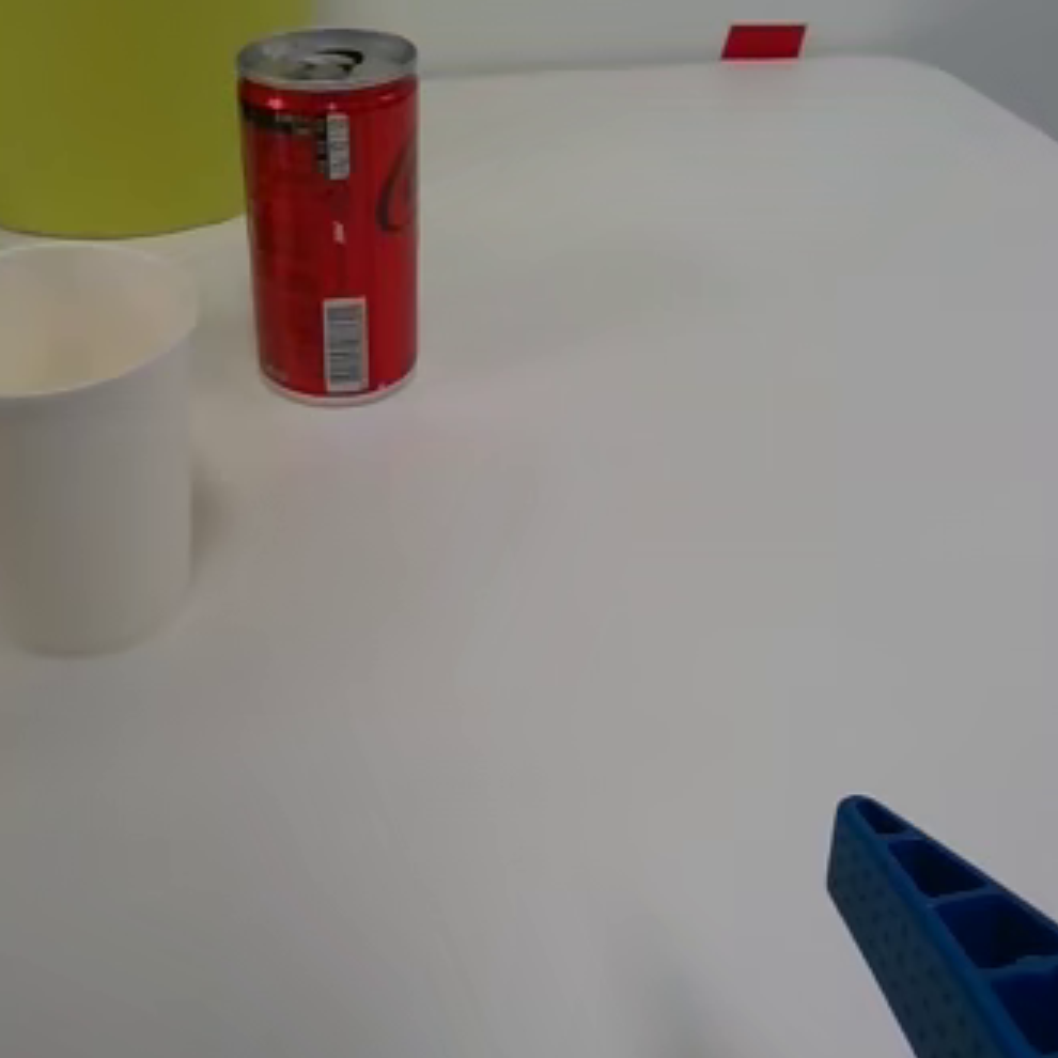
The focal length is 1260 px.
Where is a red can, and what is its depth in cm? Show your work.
Location: (335, 216)
Edge pixels: (328, 30), (328, 402)
Span in the image = 402 - 30 = 372 px
Physical span ≈ 11.1 cm
Distance from the camera = focal length * physical span / span in the image = 1260 * 11.1 / 372 = 37.6 cm
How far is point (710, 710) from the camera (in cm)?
28.9
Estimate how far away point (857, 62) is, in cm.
67.1
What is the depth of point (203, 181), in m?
0.503
